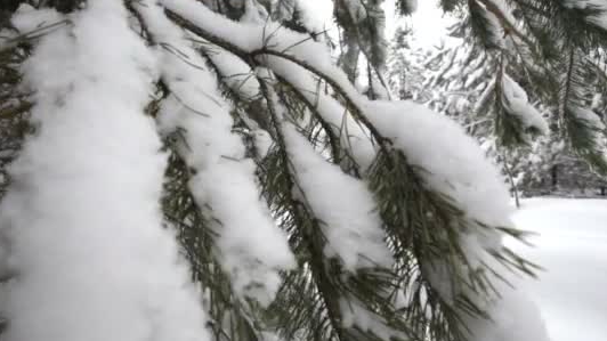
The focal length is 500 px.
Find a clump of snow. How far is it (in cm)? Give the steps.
Location: (446, 160)
Endpoints: (366, 103), (509, 221)
Apparent span = √((509 − 366)² + (221 − 103)²) = 185 px
True span ≈ 22.7 cm
Distance from the camera = focal length × true span / apparent span = 500 × 22.7 / 185 = 61.4 cm
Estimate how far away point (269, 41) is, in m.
0.72
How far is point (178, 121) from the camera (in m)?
0.55
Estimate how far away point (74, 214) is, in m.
0.40
